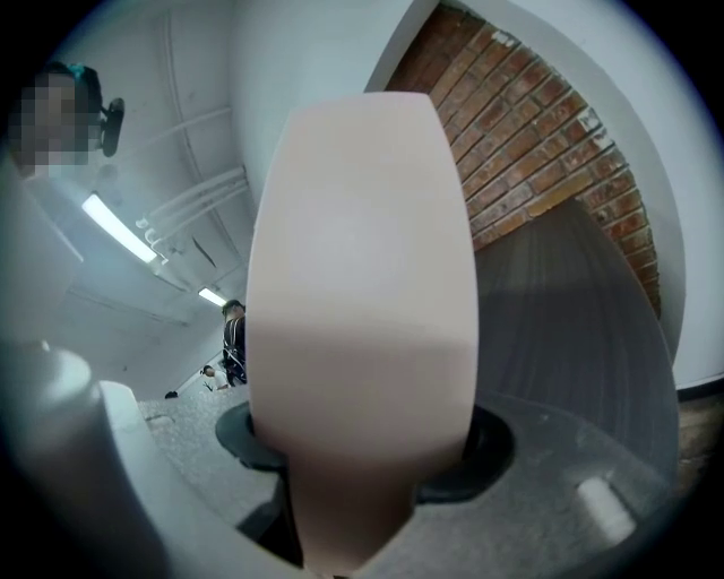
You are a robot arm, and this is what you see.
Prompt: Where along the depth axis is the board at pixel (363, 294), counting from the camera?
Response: 0.057 m.

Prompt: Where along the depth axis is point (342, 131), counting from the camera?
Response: 0.065 m.

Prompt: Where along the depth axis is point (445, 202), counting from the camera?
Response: 0.061 m.

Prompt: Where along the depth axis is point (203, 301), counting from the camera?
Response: 2.982 m.

